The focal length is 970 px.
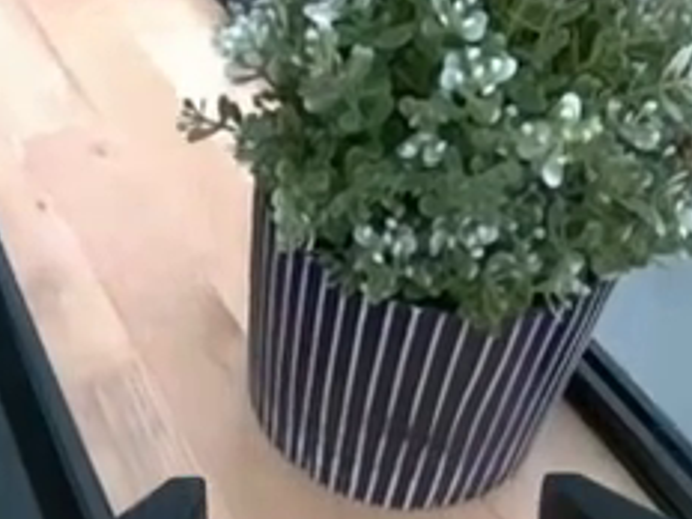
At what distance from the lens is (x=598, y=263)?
276mm

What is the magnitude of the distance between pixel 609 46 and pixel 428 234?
0.07 m

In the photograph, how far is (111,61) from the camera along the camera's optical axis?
22.73 inches

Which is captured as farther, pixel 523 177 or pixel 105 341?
pixel 105 341

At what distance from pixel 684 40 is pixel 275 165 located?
0.12 meters

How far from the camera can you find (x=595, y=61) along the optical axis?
10.49 inches

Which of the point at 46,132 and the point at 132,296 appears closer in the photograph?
the point at 132,296

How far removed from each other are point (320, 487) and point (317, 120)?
0.17m

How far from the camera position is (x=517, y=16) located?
25.9cm

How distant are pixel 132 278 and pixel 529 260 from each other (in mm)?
233

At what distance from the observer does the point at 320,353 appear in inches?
13.01

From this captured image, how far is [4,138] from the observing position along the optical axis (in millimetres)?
511

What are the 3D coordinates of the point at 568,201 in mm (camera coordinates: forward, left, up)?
(271, -60, 15)

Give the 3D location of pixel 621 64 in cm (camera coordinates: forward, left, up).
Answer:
(26.8, -7.2, 5.1)

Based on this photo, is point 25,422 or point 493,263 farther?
point 25,422

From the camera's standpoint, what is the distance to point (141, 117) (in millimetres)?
540

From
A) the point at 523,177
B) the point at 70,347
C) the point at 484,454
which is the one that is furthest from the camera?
the point at 70,347

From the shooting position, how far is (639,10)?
0.901 ft

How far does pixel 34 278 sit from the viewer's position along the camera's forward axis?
1.442 ft

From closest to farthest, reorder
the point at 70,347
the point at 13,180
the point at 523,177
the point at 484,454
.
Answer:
the point at 523,177, the point at 484,454, the point at 70,347, the point at 13,180

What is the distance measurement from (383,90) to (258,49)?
0.113ft

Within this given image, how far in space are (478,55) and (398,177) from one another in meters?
0.04

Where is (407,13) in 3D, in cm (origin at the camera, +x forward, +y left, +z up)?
(26.7, -1.6, 6.5)
